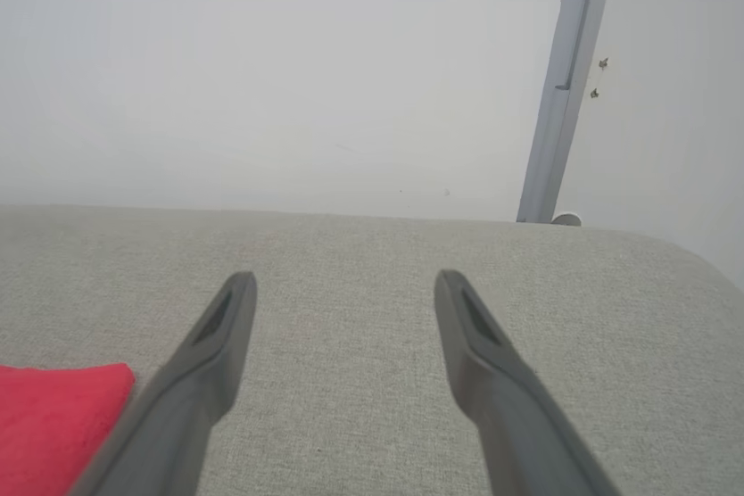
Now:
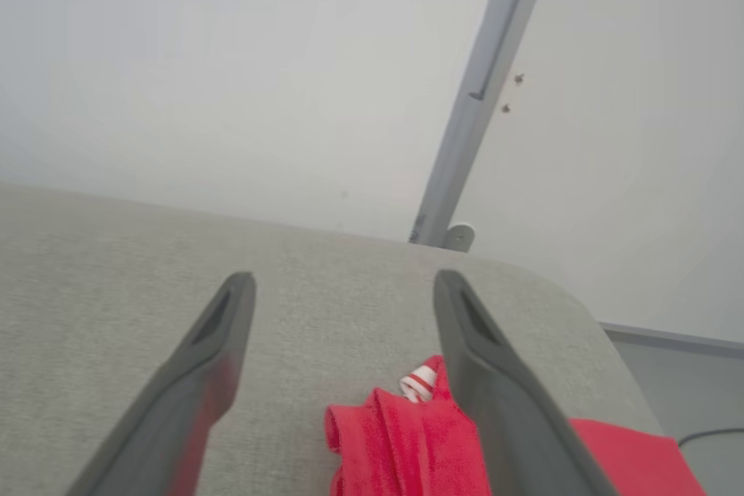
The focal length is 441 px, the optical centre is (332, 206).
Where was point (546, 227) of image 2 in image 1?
[662, 208]
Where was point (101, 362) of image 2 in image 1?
[276, 317]
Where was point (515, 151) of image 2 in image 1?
[613, 134]
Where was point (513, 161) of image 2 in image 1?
[613, 145]
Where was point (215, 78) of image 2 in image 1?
[324, 111]
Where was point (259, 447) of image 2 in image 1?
[413, 369]
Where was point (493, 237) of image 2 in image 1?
[606, 226]
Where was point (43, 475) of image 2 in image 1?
[251, 388]
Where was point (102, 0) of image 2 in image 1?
[232, 62]
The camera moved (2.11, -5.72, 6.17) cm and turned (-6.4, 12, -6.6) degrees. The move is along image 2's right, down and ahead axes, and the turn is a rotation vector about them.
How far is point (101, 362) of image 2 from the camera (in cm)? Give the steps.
Same point in image 1: (276, 317)
Lens distortion: small
With the camera's turn undone = (276, 317) rotated by (6.4, -12, 6.6) degrees = (170, 257)
Shift in y = 257 - 362 = -105 px
Pixels from centre = 257 - 206 = 51 px
Depth = (focal length * move down - pixels from centre * move ahead) / shift = (441 * (-5.72) - 51 * 6.17) / (-105) = (-2522.52 - 314.67) / (-105) = -2837.19 / (-105) = 27.0 cm
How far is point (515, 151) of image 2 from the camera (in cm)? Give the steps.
Same point in image 1: (613, 134)
Lens distortion: small
With the camera's turn undone = (613, 134) rotated by (6.4, -12, 6.6) degrees = (509, 118)
Shift in y = 118 - 151 = -33 px
Pixels from centre = 118 - 206 = -88 px
Depth = (focal length * move down - pixels from centre * move ahead) / shift = (441 * (-5.72) - (-88) * 6.17) / (-33) = (-2522.52 - (-542.96)) / (-33) = -1979.56 / (-33) = 60.0 cm
